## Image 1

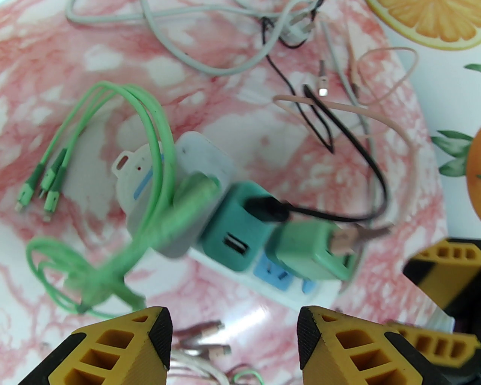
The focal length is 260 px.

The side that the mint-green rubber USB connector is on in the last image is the left.
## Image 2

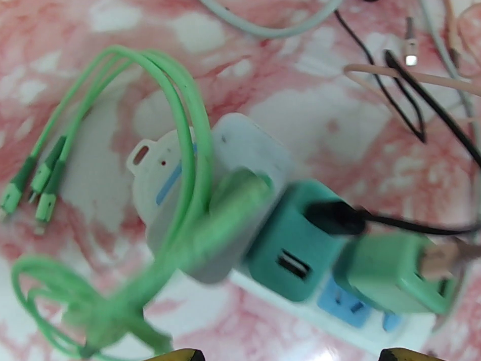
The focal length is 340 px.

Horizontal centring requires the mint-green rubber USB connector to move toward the right.
